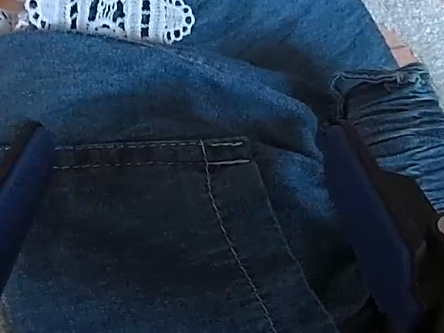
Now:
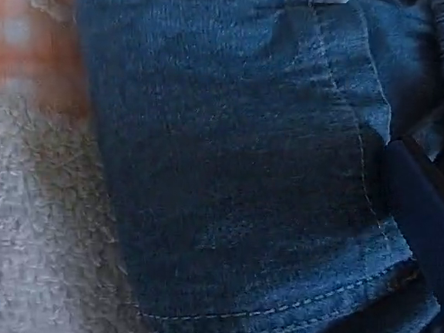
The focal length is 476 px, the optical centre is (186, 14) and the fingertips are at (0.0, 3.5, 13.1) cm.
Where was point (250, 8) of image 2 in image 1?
[140, 182]
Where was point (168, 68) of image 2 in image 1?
[58, 260]
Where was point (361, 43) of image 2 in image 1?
[262, 204]
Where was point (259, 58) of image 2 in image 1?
[152, 236]
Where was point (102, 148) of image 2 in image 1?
[14, 331]
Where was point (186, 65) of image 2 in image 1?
[76, 255]
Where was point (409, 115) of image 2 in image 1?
[324, 268]
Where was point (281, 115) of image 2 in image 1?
[172, 300]
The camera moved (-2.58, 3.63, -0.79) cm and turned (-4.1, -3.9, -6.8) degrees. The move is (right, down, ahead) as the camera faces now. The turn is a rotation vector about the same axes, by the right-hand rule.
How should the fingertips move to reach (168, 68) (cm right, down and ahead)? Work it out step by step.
In image 1: (58, 260)
Lens distortion: too large to triangulate
Depth ≈ 11.8 cm
Right of the camera = (x - centre x) · depth / focal length = (168 - 186) · 11.8 / 476 = -0.4 cm
Down from the camera = (y - centre y) · depth / focal length = (68 - 14) · 11.8 / 476 = 1.3 cm
Offset = (right, down, depth) - fingertips = (-0.4, 1.3, 11.8) - (0.0, 3.5, 13.1) = (-0.4, -2.2, -1.3) cm
Between the fingers? no
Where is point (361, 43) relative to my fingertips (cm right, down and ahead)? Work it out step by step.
In image 1: (262, 204)
Lens distortion: too large to triangulate
Depth ≈ 12.4 cm
Right of the camera ≈ 4.8 cm
Down from the camera ≈ 0.8 cm
Offset = (right, down, depth) - fingertips = (4.8, 0.8, 12.4) - (0.0, 3.5, 13.1) = (4.8, -2.7, -0.7) cm
Between the fingers? no
